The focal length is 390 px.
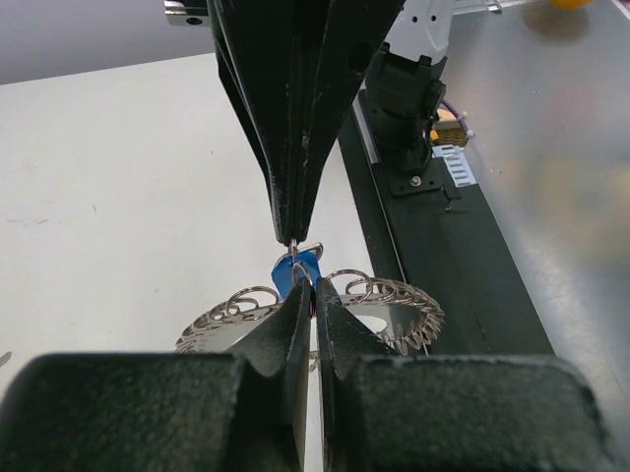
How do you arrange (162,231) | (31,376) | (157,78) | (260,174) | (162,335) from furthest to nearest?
(157,78) → (260,174) → (162,231) → (162,335) → (31,376)

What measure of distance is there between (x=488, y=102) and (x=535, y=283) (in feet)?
0.961

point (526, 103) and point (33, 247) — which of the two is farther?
point (526, 103)

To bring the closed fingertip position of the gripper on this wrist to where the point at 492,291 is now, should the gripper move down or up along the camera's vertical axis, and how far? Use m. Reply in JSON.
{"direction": "down", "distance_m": 0.040}

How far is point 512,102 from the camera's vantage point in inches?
22.96

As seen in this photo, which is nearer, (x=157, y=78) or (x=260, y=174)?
(x=260, y=174)

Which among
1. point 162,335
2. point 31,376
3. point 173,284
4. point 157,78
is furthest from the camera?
point 157,78

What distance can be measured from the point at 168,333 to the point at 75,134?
364 millimetres

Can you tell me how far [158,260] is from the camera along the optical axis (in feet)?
1.577

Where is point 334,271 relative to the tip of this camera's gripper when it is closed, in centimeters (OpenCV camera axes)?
(2.2, 1.9, 32.2)

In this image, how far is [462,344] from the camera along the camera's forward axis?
0.422m

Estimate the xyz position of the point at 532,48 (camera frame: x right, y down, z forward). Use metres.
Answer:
(0.358, -0.322, 0.636)

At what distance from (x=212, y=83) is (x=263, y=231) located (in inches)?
11.52

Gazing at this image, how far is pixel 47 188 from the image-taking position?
1.758 ft

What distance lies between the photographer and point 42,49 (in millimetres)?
657

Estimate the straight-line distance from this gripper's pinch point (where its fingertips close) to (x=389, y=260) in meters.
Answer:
0.341

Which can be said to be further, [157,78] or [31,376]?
[157,78]

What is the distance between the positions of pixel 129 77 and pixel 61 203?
250 mm

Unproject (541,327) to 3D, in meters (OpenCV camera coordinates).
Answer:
(0.250, 0.096, 0.427)

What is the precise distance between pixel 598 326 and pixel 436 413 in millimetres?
508

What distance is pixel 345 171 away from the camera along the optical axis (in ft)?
1.766

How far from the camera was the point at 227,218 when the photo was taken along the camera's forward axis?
0.506m

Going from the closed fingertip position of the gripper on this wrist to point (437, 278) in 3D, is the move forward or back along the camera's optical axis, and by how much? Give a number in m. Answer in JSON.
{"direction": "forward", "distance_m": 0.308}

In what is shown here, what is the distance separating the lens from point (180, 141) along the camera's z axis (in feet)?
1.863

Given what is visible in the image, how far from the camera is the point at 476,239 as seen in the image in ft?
1.572

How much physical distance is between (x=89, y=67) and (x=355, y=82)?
769mm

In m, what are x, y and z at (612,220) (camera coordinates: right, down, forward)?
(0.378, -0.027, 0.488)
